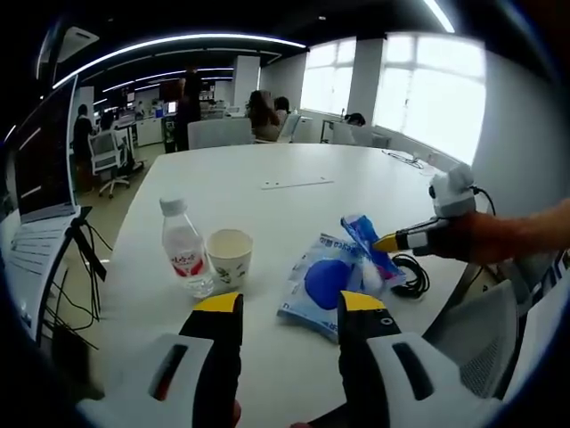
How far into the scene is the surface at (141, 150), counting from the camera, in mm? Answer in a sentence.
The surface at (141, 150) is at a depth of 3649 mm.

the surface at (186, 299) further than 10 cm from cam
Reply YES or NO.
YES

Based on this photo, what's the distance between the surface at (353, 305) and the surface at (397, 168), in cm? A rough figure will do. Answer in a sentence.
distance from the surface at (353, 305) to the surface at (397, 168) is roughly 124 cm

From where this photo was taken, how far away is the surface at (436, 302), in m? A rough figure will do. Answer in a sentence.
The camera is separated from the surface at (436, 302) by 0.27 m.

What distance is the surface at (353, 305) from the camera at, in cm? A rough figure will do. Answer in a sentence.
The estimated depth of the surface at (353, 305) from the camera is 9 cm.

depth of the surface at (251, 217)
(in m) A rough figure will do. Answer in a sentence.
In this image, the depth of the surface at (251, 217) is roughly 0.46 m.

